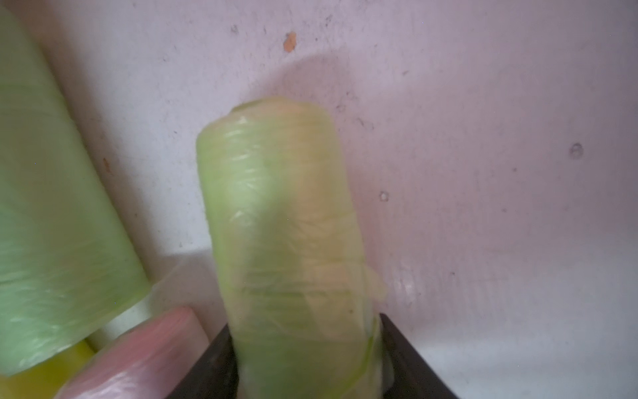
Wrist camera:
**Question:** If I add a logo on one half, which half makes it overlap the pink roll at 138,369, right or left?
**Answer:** left

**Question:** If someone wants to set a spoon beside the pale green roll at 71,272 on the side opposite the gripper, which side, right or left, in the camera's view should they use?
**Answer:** left

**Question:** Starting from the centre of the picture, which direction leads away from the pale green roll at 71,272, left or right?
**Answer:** right

